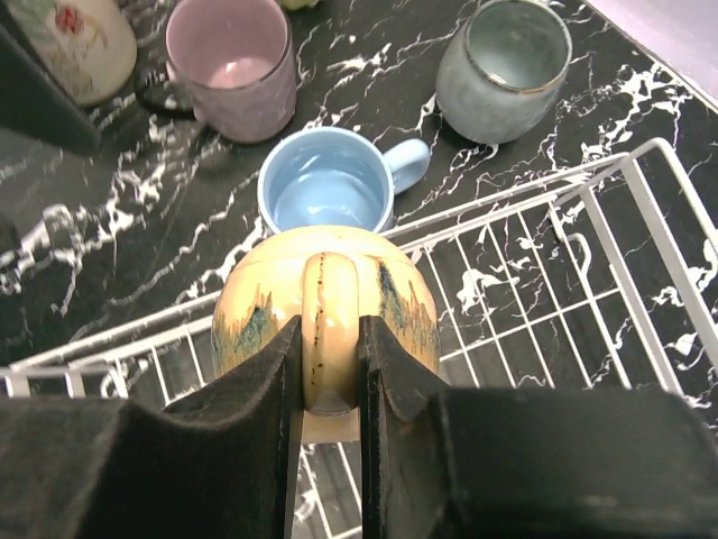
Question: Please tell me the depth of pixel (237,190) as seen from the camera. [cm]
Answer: 37.9 centimetres

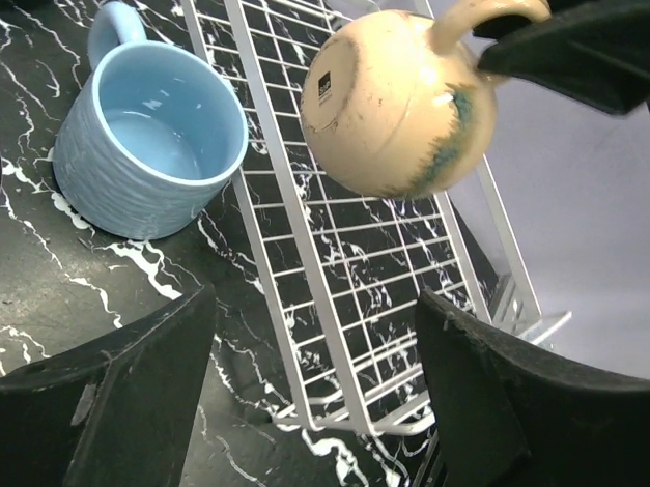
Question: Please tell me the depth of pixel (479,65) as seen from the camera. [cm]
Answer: 19.7 centimetres

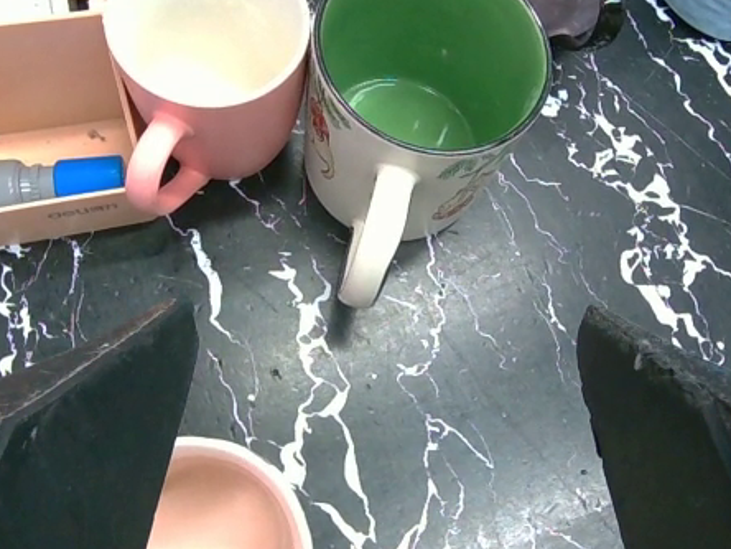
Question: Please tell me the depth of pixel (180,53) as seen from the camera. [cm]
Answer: 27.4 centimetres

